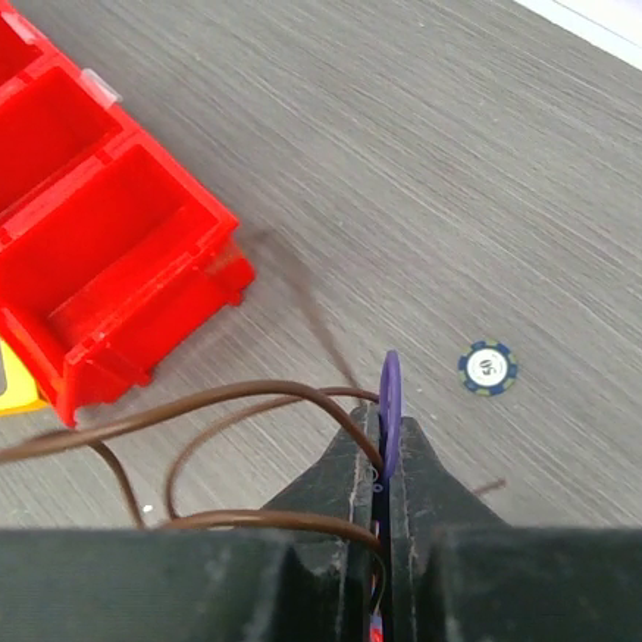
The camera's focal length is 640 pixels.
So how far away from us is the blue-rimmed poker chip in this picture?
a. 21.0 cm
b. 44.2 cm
b

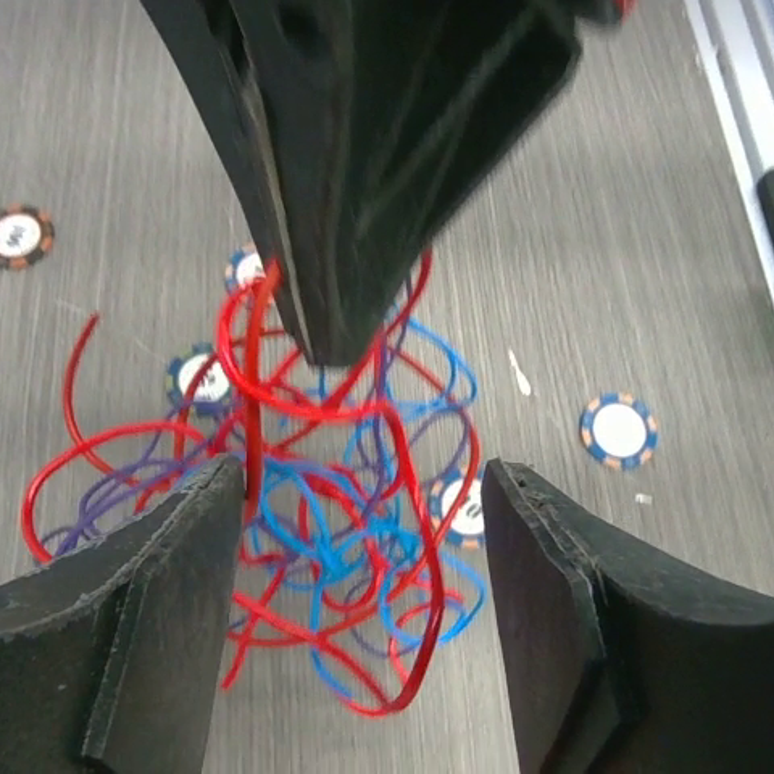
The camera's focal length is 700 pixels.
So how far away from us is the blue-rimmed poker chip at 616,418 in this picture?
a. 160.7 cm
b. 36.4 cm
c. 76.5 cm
b

